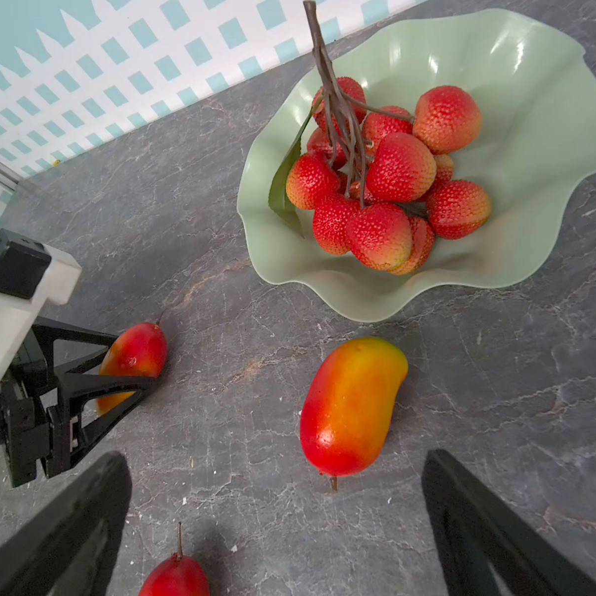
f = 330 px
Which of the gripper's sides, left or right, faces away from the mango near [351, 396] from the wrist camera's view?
left

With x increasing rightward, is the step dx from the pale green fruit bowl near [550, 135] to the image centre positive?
no

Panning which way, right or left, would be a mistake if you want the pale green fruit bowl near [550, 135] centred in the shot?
left

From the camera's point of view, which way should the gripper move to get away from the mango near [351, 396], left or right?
left

